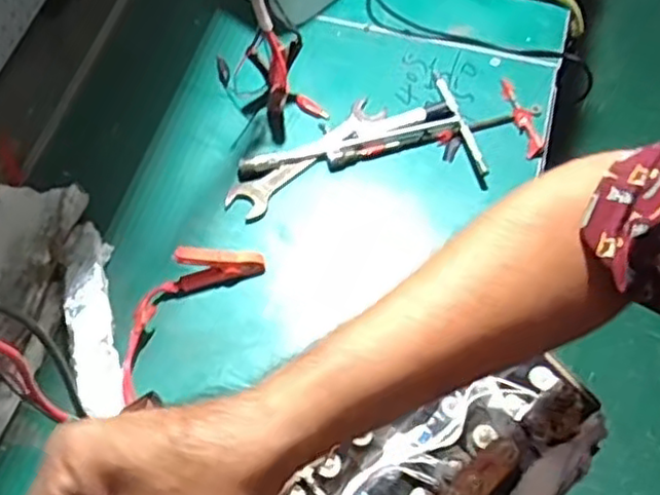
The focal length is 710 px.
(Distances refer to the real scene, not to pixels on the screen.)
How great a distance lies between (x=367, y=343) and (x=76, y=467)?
0.446 ft

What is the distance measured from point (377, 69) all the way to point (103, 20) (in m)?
0.43

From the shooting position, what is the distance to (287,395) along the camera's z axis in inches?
12.24

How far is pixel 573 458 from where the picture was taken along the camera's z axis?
47.2cm

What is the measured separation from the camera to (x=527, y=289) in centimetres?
34.7

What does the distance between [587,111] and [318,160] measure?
4.229 feet

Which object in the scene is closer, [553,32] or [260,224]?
[260,224]

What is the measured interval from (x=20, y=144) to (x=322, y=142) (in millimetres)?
413

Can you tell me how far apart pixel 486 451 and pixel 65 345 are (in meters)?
0.46

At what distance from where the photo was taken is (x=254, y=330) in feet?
2.51

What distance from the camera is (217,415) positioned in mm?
306

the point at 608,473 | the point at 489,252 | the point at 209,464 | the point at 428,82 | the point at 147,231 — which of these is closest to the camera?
the point at 209,464

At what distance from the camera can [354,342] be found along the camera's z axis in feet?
1.07

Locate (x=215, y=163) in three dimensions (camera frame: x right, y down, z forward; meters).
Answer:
(-0.142, -0.104, 0.873)

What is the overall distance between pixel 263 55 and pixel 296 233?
21.2cm

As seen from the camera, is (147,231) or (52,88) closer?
(147,231)

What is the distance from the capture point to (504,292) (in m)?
0.35

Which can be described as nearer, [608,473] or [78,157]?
[78,157]

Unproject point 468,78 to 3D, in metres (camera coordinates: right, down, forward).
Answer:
(0.179, -0.219, 0.912)

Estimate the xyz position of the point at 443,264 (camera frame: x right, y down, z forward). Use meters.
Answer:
(0.057, 0.008, 0.353)

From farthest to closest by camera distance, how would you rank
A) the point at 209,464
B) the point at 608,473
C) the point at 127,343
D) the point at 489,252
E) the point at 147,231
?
the point at 608,473 → the point at 147,231 → the point at 127,343 → the point at 489,252 → the point at 209,464

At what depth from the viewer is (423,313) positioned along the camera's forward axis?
33.9 cm

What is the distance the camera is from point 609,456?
1.53m
